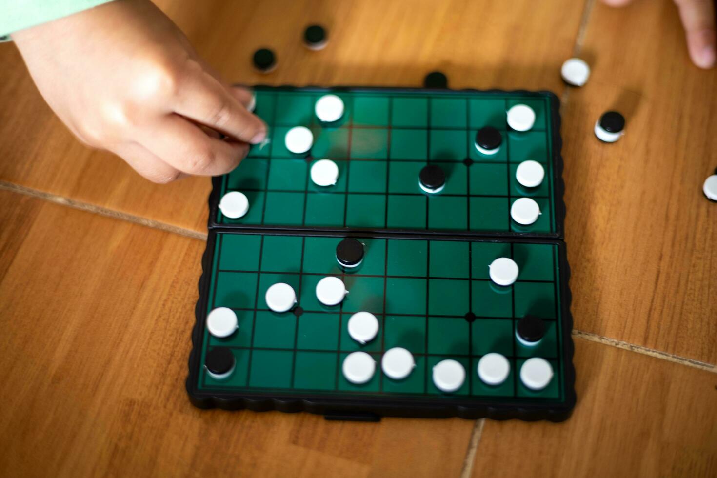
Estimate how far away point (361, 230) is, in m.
0.391
